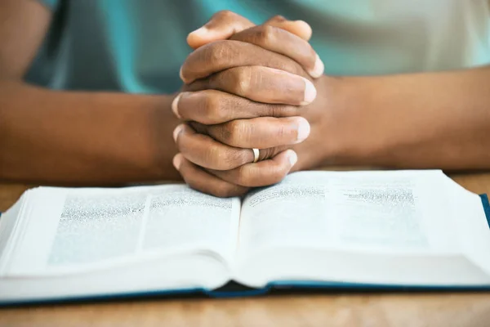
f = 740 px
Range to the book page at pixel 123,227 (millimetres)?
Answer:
Around 453 millimetres.
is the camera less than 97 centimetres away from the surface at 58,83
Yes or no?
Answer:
yes
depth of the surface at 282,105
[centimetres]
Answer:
49.4 centimetres from the camera.
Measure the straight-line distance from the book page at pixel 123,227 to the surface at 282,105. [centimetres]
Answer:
It's about 13.3 centimetres.
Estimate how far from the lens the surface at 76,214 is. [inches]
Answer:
Estimated at 18.5 inches.
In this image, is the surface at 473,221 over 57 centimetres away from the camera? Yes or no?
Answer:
no
